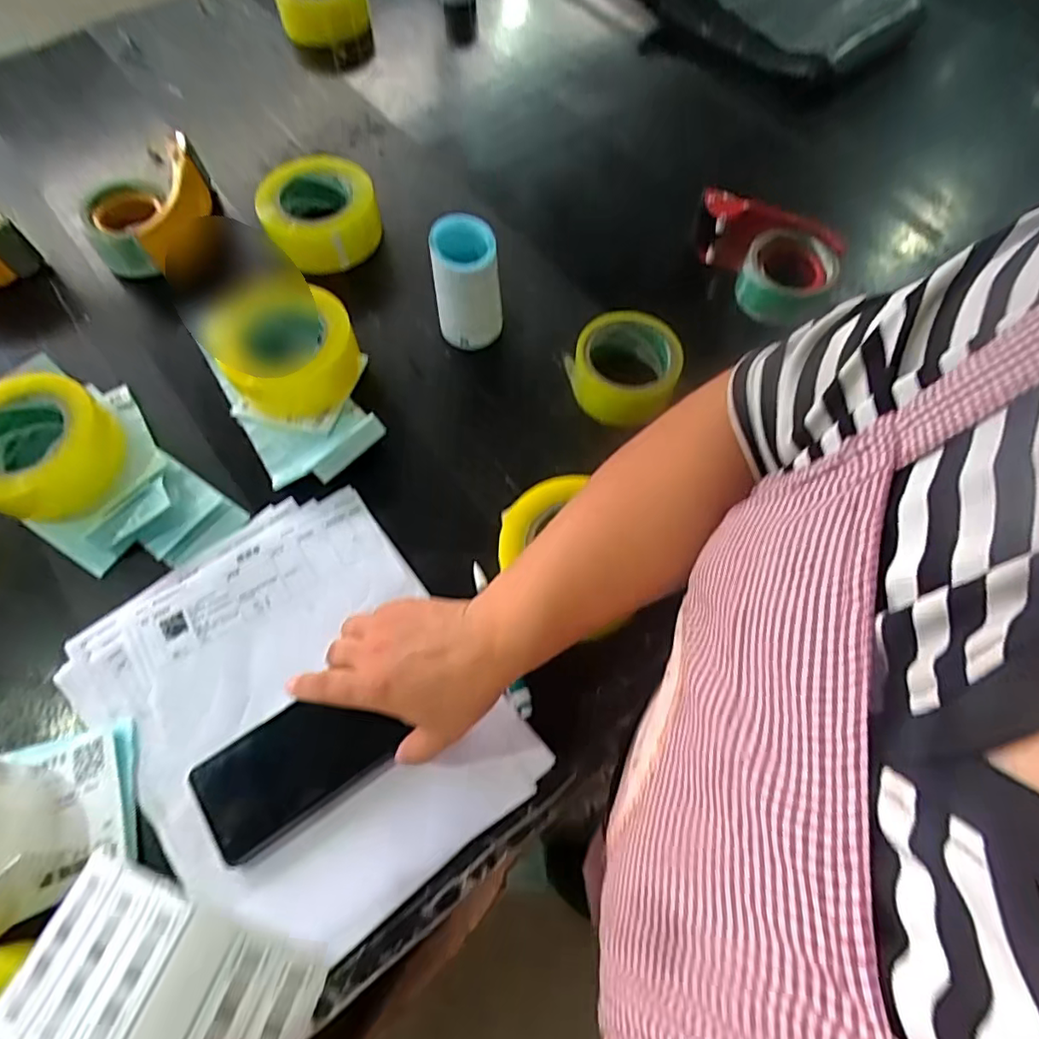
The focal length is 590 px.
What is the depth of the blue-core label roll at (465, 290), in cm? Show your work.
Opposite edges: (458, 212), (476, 350)
True span ~ 13.7 cm
Span in the image = sqrt((476 - 458)**2 + (350 - 212)**2) = 139 px
Distance = focal length * true span / span in the image = 590 * 13.7 / 139 = 58.2 cm
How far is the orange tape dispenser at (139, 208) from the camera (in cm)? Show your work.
Opposite edges: (97, 254), (207, 174)
True span ~ 15.4 cm
Span in the image = sqrt((207 - 97)**2 + (254 - 174)**2) = 136 px
Distance = focal length * true span / span in the image = 590 * 15.4 / 136 = 66.8 cm
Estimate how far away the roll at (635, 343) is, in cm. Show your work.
Opposite edges: (563, 362), (684, 362)
True span ~ 11.8 cm
Span in the image = 684 - 563 = 121 px
Distance = focal length * true span / span in the image = 590 * 11.8 / 121 = 57.5 cm
